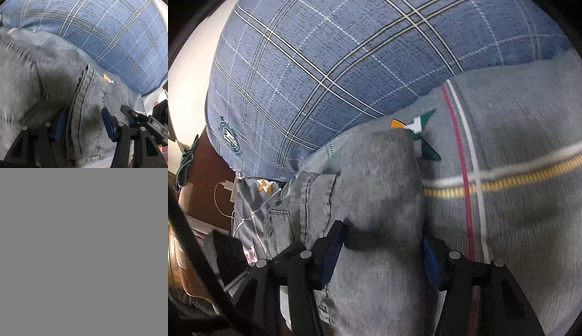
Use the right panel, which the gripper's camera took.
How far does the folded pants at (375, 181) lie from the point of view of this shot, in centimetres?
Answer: 11.6 cm.
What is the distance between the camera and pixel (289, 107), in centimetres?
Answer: 24.0 cm.
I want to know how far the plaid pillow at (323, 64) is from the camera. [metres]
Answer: 0.175 m.
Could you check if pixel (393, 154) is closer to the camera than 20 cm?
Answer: Yes.
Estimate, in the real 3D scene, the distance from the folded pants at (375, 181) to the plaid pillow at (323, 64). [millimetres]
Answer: 194 mm.
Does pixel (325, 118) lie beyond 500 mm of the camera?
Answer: No.
